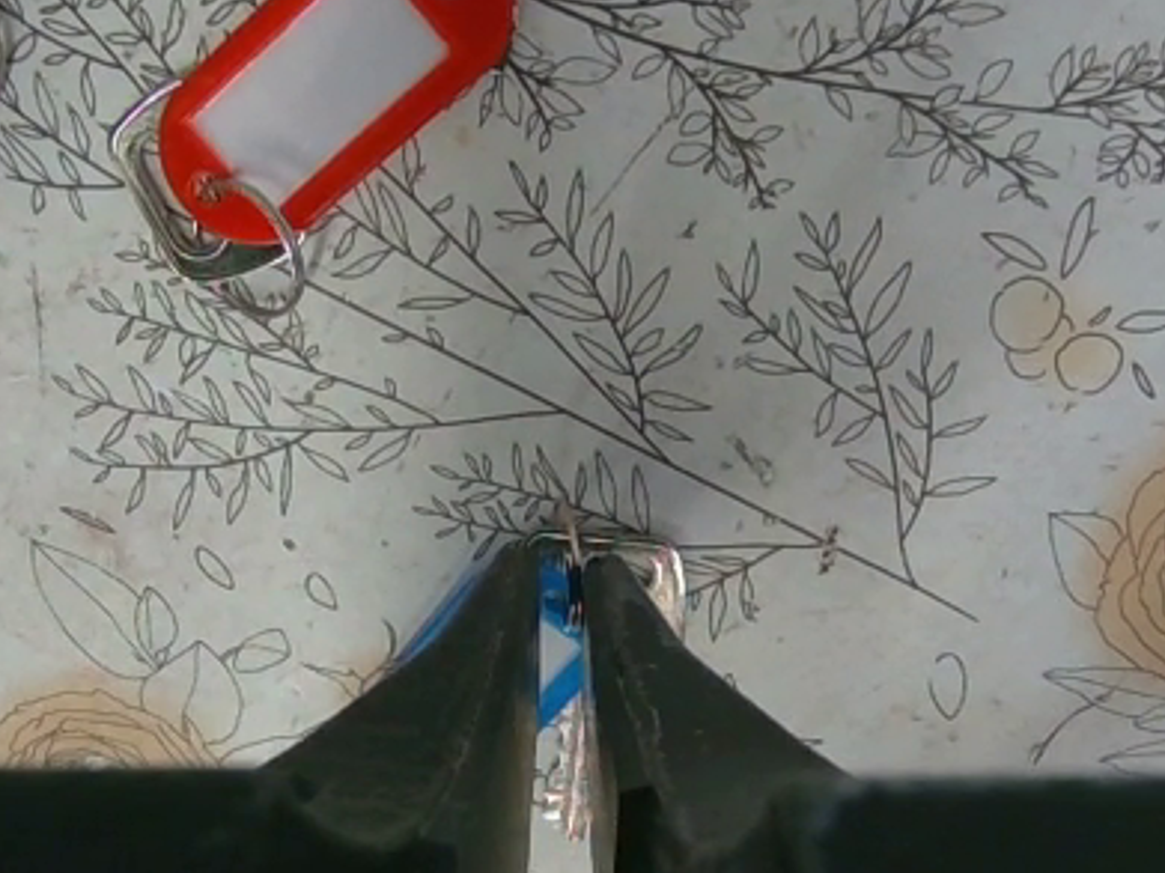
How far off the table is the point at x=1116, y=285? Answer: approximately 0.0 cm
